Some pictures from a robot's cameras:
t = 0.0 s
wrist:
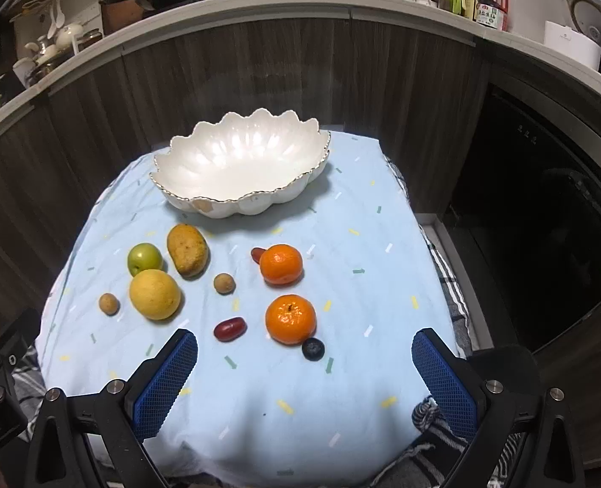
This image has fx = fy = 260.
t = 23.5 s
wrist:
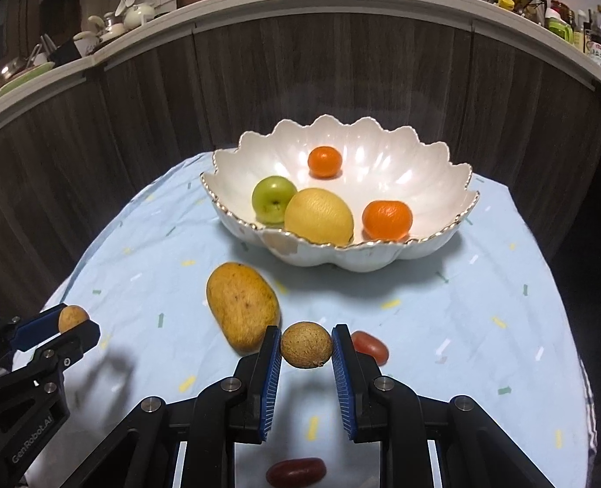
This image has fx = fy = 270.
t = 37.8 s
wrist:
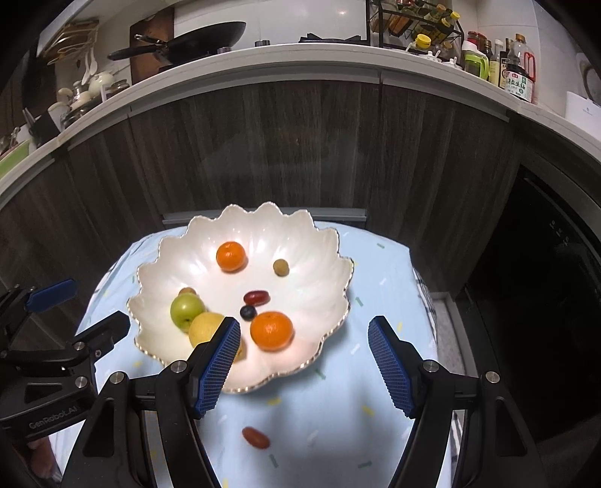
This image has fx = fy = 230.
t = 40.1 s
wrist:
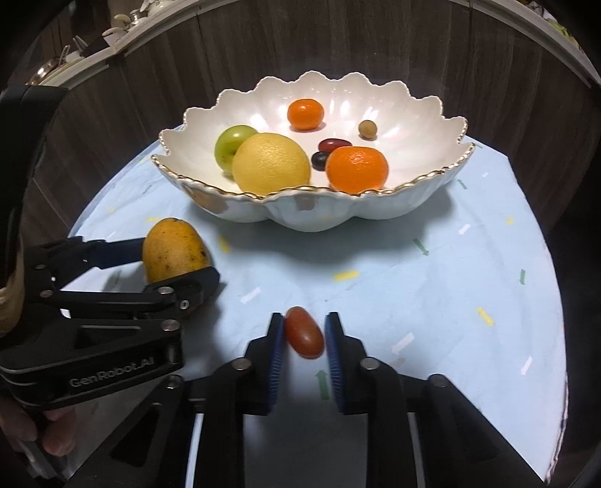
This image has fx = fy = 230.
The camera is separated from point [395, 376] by 0.06 m.
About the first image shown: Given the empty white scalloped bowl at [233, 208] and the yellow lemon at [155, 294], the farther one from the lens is the empty white scalloped bowl.
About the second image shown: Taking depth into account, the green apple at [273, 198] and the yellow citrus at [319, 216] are 0.06 m apart.
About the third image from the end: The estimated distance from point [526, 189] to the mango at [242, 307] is 0.69 m.
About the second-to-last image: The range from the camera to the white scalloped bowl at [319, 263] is 0.31 m.
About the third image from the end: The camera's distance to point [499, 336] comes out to 0.16 m.
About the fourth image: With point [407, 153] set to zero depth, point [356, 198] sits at -0.10 m.
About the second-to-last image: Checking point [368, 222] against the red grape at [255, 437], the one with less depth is the red grape at [255, 437].
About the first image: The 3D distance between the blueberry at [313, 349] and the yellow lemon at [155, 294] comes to 0.16 m.
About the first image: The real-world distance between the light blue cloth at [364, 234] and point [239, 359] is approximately 0.21 m.
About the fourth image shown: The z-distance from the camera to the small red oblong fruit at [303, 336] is 0.11 m.
